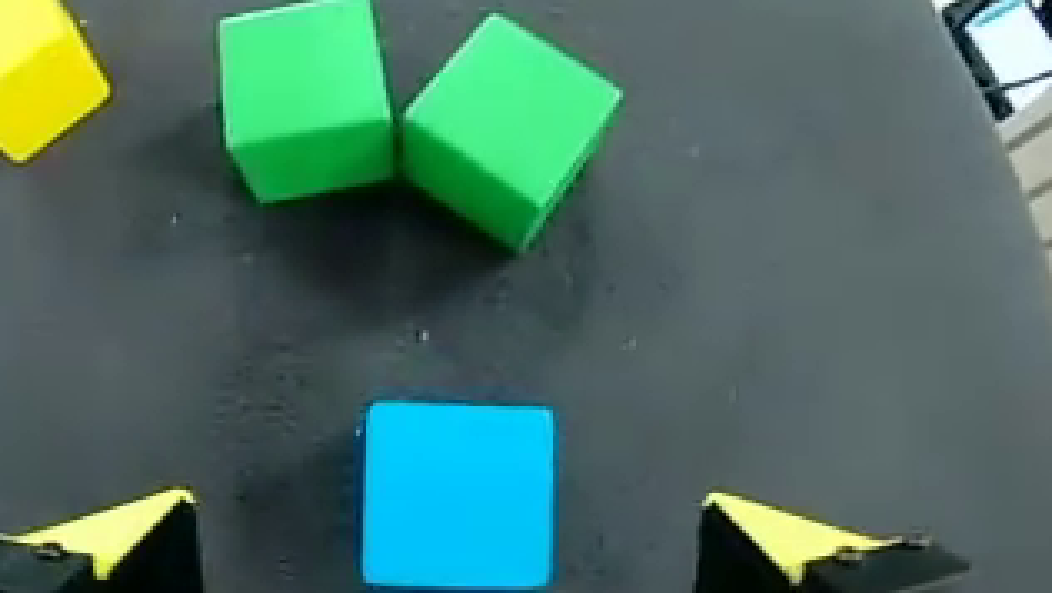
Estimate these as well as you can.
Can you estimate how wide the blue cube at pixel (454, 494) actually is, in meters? 0.031 m
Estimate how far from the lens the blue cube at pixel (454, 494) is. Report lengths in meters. 0.106 m
